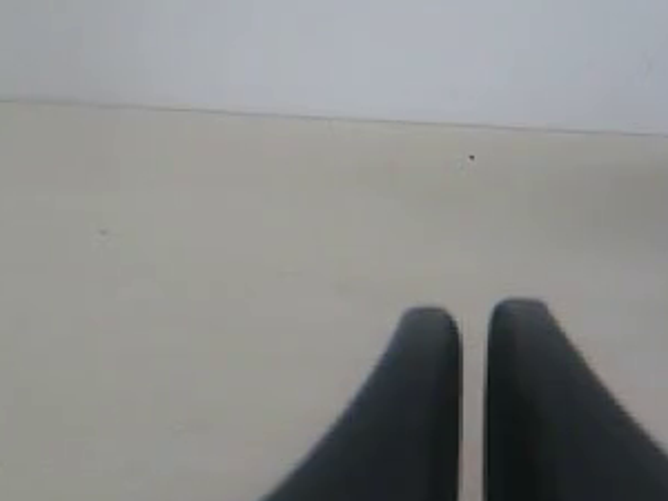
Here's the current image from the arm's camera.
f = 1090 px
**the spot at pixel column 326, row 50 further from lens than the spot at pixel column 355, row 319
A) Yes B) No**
A) Yes

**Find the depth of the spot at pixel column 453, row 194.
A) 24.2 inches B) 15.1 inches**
A) 24.2 inches

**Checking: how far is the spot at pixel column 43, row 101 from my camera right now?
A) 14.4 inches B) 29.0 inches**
B) 29.0 inches

